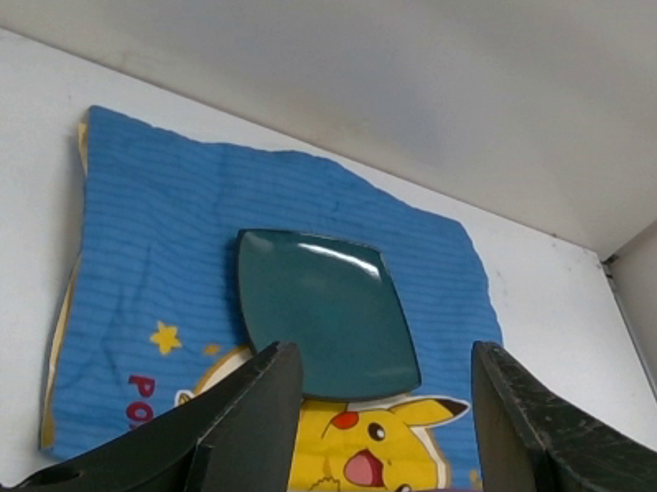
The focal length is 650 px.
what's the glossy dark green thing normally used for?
It's a plate, normally used for serving food.
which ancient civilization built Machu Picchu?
The Inca built Machu Picchu in the 15th century.
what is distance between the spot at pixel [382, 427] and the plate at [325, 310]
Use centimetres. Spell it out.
twelve centimetres
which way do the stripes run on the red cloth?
The cloth is actually blue, and its stripes run roughly crosswise.
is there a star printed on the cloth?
Yes, a yellow one.
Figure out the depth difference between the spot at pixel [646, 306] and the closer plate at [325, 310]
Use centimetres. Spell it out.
thirty-seven centimetres
